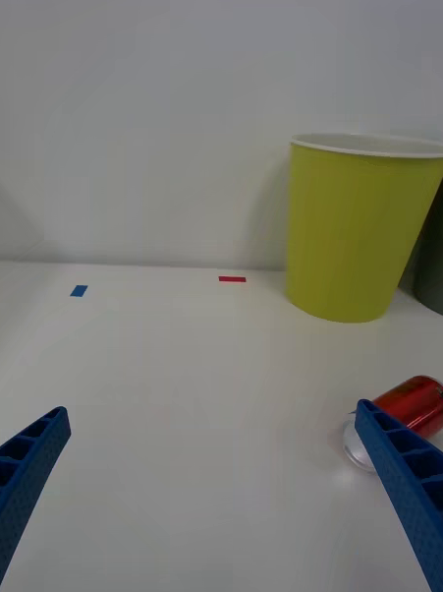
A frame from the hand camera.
(1) Between the surface at (x=125, y=530) and the surface at (x=340, y=222), how far is it (inches)?
Solution: roughly 15.5 inches
(2) The surface at (x=213, y=585) to the surface at (x=74, y=477), how far (inches)?
Solution: roughly 5.5 inches
(3) depth from camera for the surface at (x=213, y=585)
Use inches.
Solution: roughly 9.7 inches
(4) Is the surface at (x=46, y=588) farther from the camera than the surface at (x=340, y=222), or is it the other way around?
Solution: the surface at (x=340, y=222)
(5) distance the surface at (x=46, y=588) and the surface at (x=402, y=334)
Use inches.
Solution: roughly 18.9 inches
(6) I want to know how far the surface at (x=402, y=334) is from the camera. Use inches.
Solution: roughly 20.8 inches
(7) Is the surface at (x=193, y=450) in excess of 7.5 inches from the lens?
Solution: yes
